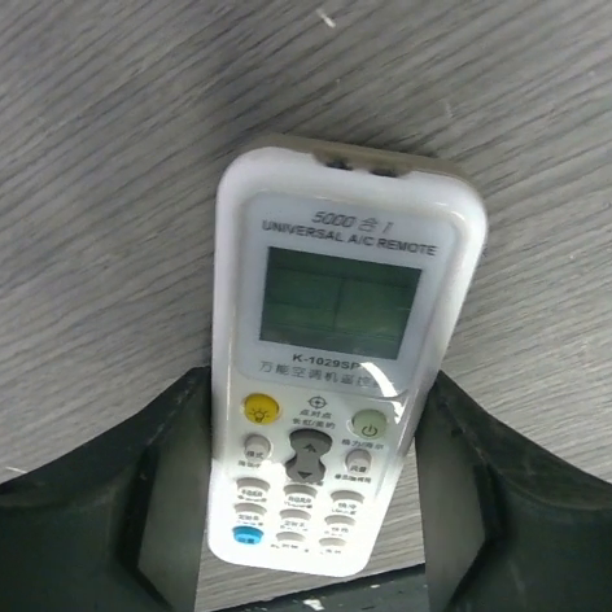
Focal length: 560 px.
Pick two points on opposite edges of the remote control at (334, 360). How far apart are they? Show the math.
Real size ≈ 4.7 cm
Opposite edges: (213, 343), (435, 375)
Size in the image = √((435 - 213)² + (375 - 343)²) = 224 px
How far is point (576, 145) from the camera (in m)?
0.111
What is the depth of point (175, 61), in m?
0.106
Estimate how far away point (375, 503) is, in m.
0.142
